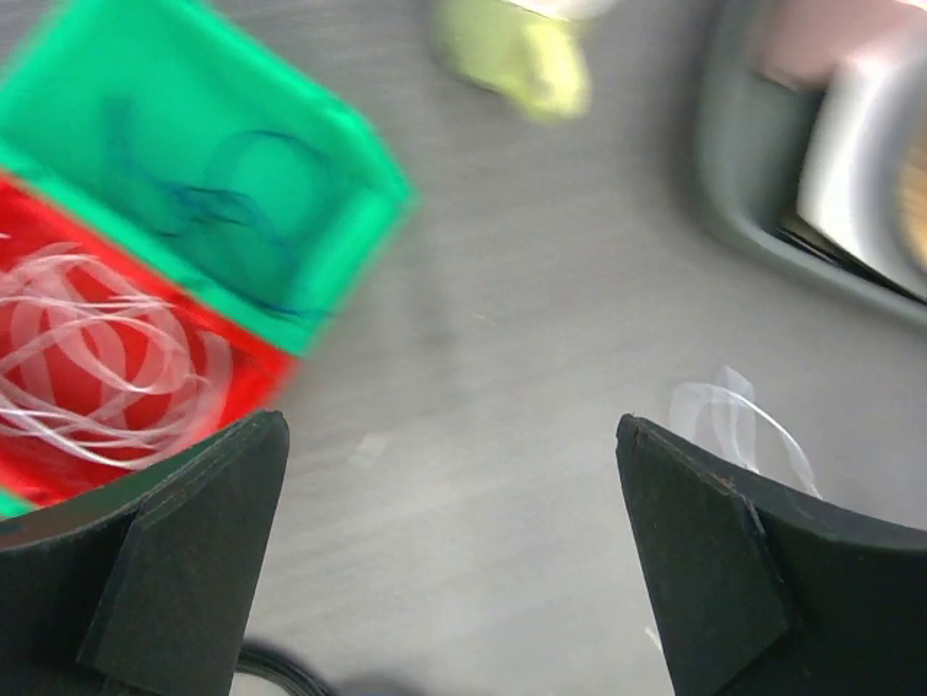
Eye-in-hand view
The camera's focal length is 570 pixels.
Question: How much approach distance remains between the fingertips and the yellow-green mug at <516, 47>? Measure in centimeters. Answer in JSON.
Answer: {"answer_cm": 22.9}

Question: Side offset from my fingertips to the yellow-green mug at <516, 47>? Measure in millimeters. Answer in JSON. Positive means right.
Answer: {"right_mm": 32}

